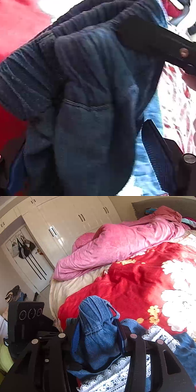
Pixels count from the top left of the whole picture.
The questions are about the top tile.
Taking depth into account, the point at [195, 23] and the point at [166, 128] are 80 inches apart.
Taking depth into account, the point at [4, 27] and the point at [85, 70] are 6 inches apart.
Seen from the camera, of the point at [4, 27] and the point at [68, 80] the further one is the point at [4, 27].
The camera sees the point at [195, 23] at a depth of 70 inches.
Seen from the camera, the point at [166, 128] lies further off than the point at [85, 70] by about 10 inches.
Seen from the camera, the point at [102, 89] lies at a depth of 4 inches.
